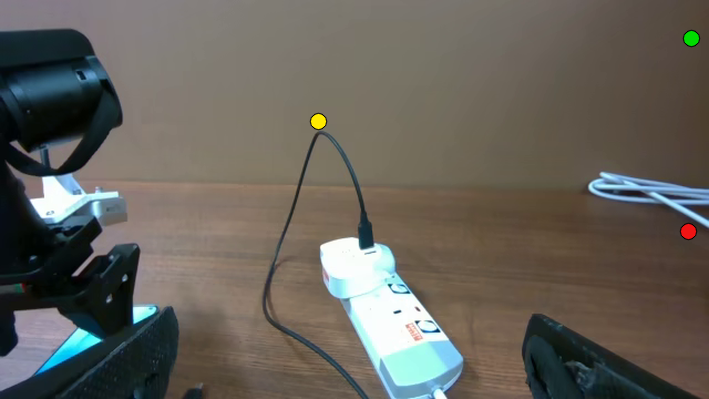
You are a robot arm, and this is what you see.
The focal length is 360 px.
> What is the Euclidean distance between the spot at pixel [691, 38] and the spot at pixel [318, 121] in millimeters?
544
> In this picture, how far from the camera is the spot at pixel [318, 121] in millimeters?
607
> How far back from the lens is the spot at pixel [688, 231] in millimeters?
484
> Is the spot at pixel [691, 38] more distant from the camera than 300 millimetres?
Yes
